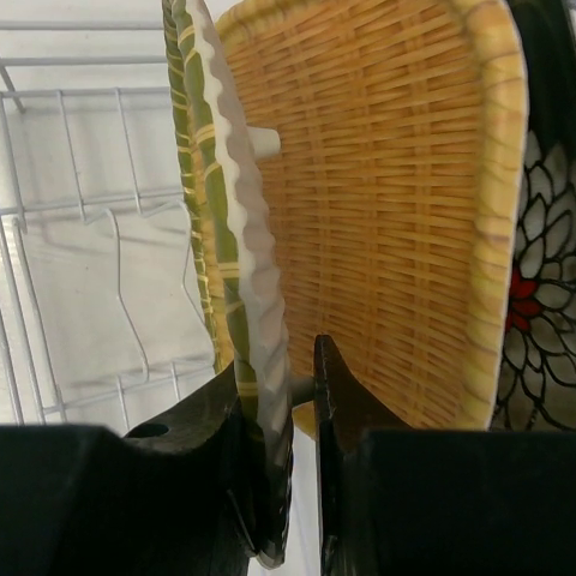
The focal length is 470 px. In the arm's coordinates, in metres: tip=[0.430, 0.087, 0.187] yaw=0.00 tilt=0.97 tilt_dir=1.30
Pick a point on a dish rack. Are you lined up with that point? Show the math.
Dish rack: at (70, 321)
Going straight down, the gripper lands at: (213, 324)
Offset right in the image ≈ -0.084 m
Offset up in the image ≈ 0.003 m
Image right, in the arm's axes = (cos(yaw), sin(yaw)) = (cos(0.00), sin(0.00)) = (1.000, 0.000)
Image up, in the arm's axes = (-sin(yaw), cos(yaw)) = (0.000, 1.000)
Move = offset right × image right + offset up × image up = -0.084 × (1.000, 0.000) + 0.003 × (0.000, 1.000) = (-0.084, 0.003) m
Target = tip + move = (0.430, 0.087) + (-0.084, 0.003) = (0.346, 0.090) m
Length of the move = √((-0.084)² + 0.003²) = 0.084 m
Lined up (within 0.02 m)? 0.084 ≥ 0.02, so no
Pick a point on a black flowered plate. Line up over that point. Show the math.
Black flowered plate: at (558, 381)
Going straight down, the gripper lands at: (213, 324)
Offset right in the image ≈ 0.104 m
Offset up in the image ≈ -0.017 m
Image right, in the arm's axes = (cos(yaw), sin(yaw)) = (cos(0.00), sin(0.00)) = (1.000, 0.000)
Image up, in the arm's axes = (-sin(yaw), cos(yaw)) = (0.000, 1.000)
Move = offset right × image right + offset up × image up = 0.104 × (1.000, 0.000) + (-0.017) × (0.000, 1.000) = (0.104, -0.017) m
Target = tip + move = (0.430, 0.087) + (0.104, -0.017) = (0.534, 0.070) m
Length of the move = √(0.104² + (-0.017)²) = 0.105 m
Lined up before moving (within 0.02 m)? 0.105 ≥ 0.02, so no
